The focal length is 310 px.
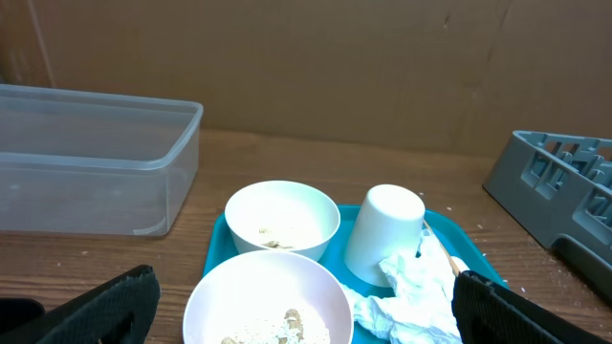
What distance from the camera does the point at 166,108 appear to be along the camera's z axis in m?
0.414

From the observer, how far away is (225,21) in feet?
1.696

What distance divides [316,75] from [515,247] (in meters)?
0.409

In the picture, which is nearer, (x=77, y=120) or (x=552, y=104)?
(x=77, y=120)

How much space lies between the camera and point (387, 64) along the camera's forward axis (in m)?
0.558

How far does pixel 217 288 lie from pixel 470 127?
0.582m

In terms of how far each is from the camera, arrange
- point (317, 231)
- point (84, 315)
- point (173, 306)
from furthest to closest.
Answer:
point (317, 231), point (173, 306), point (84, 315)

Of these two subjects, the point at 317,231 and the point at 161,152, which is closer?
the point at 317,231

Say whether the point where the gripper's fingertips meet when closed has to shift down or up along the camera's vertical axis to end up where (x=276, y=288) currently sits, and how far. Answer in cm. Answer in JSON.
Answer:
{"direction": "down", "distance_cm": 5.9}

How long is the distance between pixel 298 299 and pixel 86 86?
0.572 m

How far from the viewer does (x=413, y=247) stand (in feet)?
0.946

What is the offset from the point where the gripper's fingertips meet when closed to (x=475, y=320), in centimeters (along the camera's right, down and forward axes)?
(4.7, 0.7, -1.1)

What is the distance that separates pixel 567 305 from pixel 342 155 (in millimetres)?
367

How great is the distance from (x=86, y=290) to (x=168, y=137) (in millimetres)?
224

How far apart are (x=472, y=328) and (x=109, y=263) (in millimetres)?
323

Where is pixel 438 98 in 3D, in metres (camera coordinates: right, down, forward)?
(0.251, -0.142, 0.592)

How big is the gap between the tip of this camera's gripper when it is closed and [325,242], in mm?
192

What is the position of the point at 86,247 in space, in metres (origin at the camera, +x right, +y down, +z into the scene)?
(-0.223, 0.076, 0.312)

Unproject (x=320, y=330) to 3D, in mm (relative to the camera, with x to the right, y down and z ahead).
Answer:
(11, 123, 241)

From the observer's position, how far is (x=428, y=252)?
0.297 metres

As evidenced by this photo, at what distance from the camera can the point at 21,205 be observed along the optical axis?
0.298 m

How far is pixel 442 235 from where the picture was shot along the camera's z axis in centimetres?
38.7

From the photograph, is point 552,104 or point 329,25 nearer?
point 329,25

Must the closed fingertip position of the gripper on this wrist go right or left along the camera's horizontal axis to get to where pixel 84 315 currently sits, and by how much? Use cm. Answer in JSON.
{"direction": "left", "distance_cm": 4.6}

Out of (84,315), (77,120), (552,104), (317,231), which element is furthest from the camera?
(552,104)

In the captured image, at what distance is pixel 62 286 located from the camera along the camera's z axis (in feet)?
0.892

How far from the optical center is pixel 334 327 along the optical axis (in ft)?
0.768
